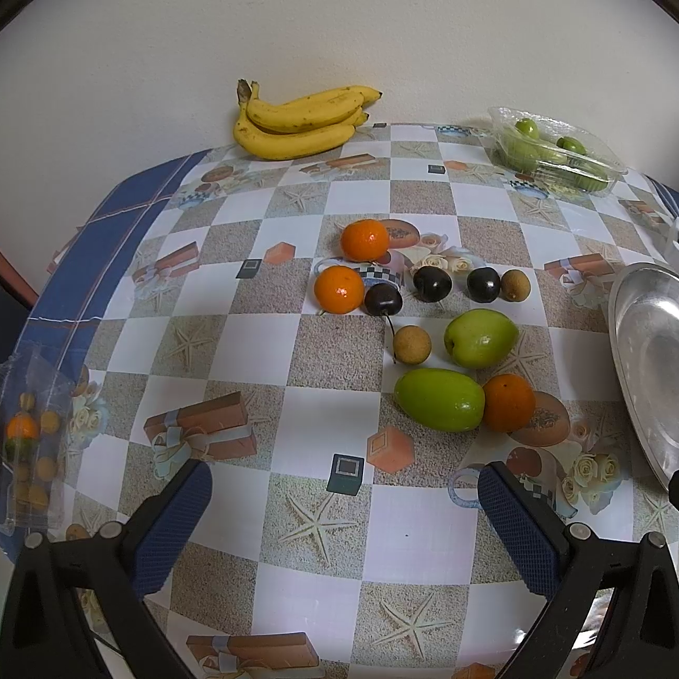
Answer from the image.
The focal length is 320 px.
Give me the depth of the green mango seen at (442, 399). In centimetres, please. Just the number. 17.6
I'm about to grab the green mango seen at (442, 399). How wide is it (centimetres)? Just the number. 3.5
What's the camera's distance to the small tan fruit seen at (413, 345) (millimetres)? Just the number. 205
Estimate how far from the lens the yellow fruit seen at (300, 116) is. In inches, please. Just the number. 12.7
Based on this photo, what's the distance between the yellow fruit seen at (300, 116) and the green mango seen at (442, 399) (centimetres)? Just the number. 39.4
